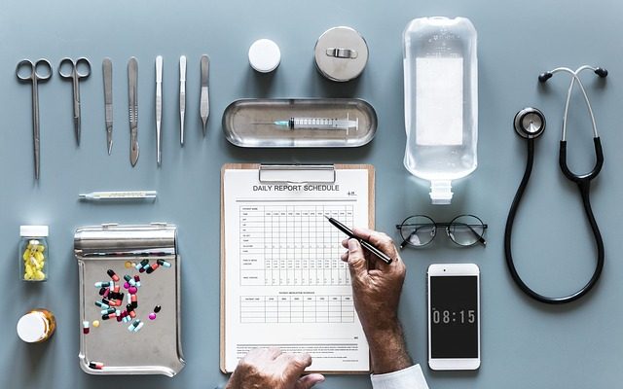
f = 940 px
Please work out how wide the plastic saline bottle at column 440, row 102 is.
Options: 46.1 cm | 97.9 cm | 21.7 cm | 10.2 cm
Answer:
10.2 cm
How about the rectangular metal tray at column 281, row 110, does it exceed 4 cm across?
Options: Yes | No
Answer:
Yes
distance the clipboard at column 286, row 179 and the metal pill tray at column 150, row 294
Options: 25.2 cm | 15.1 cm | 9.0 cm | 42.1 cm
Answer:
25.2 cm
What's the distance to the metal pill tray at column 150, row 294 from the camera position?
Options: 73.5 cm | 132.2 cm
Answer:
132.2 cm
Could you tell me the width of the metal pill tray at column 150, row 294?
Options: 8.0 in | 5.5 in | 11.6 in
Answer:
5.5 in
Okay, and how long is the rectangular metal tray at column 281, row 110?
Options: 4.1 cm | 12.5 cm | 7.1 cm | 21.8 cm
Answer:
21.8 cm
